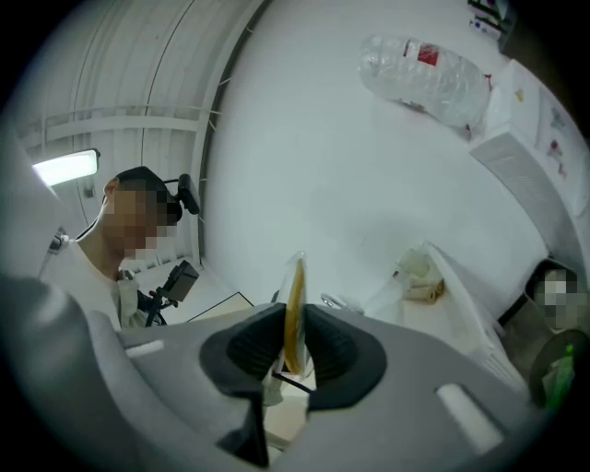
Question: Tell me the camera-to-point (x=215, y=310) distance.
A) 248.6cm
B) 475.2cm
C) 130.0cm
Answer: C)

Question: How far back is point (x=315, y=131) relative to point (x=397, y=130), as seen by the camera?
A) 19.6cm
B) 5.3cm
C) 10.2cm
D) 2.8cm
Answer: A)

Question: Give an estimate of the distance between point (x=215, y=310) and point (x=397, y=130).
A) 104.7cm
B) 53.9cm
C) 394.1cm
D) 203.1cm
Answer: D)

